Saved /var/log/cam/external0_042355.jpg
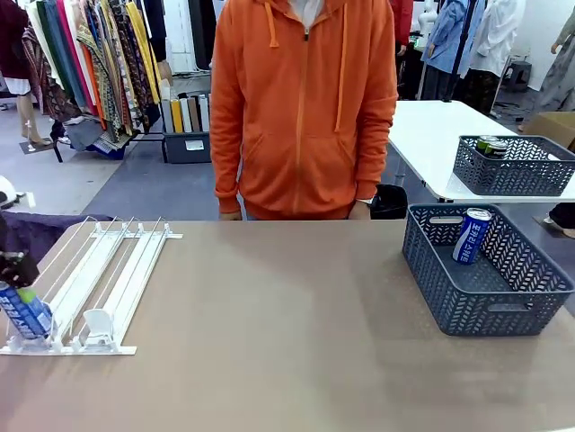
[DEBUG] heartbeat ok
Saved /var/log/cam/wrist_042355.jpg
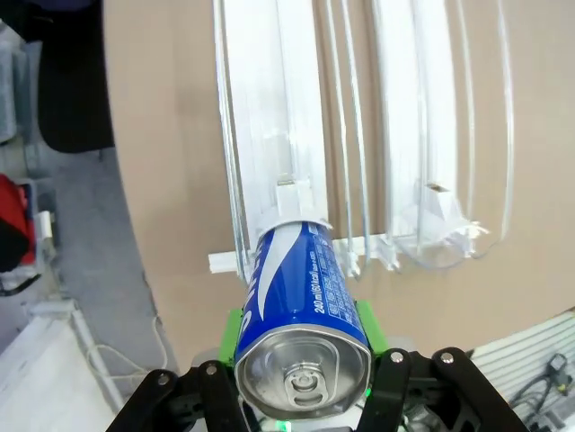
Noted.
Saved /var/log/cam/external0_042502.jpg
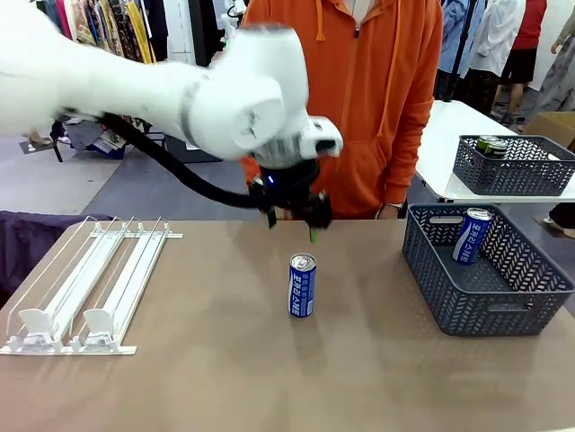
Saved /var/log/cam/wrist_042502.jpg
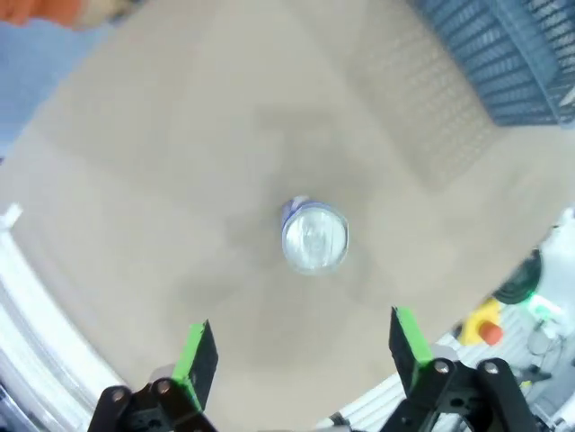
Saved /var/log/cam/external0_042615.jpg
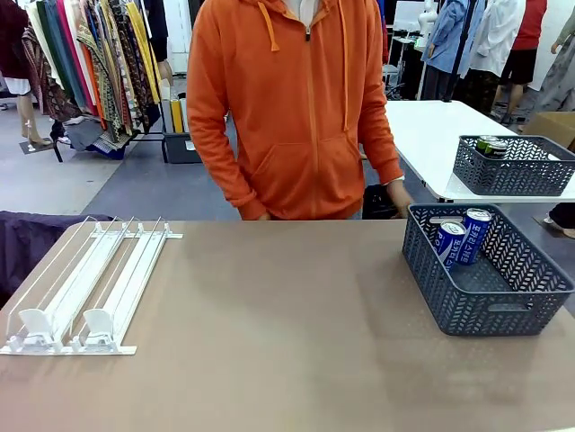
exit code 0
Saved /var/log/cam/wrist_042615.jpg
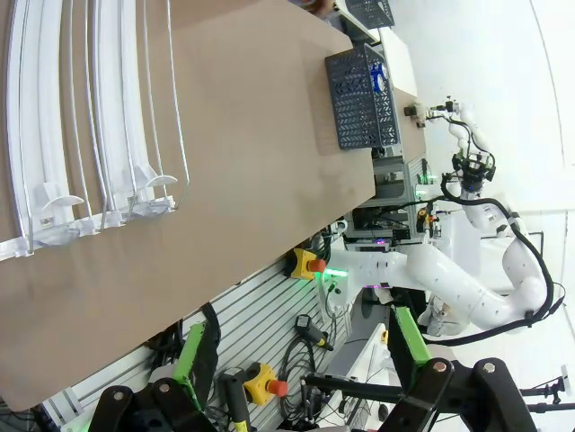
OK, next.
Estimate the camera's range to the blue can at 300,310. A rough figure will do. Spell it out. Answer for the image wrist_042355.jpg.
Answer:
Eleven centimetres.
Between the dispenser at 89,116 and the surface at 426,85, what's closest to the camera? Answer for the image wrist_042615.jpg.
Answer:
The dispenser at 89,116.
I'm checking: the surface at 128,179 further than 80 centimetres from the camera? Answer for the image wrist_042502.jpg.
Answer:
No.
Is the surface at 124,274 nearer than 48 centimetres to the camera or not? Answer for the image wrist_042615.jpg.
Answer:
Yes.
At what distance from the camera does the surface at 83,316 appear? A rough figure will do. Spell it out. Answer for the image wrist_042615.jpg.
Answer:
Thirty-one centimetres.
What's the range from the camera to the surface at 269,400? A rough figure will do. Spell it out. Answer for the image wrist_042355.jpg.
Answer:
Eleven centimetres.
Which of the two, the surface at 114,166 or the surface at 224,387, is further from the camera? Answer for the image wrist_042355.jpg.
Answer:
The surface at 114,166.
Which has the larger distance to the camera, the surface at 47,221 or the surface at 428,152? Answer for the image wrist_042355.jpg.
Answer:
The surface at 47,221.
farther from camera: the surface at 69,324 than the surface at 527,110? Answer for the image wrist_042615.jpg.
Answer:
No.
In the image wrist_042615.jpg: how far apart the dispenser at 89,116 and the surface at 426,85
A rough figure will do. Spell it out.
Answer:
Four hundred forty-one centimetres.
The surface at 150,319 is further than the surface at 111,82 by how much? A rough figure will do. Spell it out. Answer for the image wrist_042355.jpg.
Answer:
One hundred eight centimetres.
